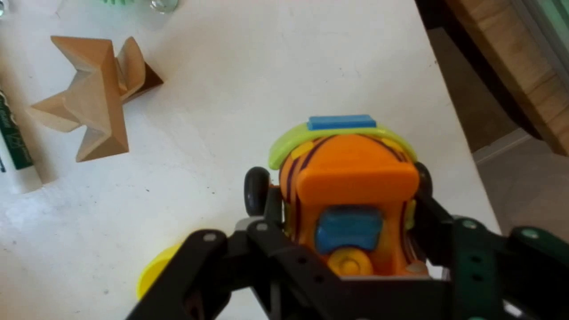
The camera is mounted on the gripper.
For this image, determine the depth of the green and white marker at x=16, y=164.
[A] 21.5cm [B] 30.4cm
[A]
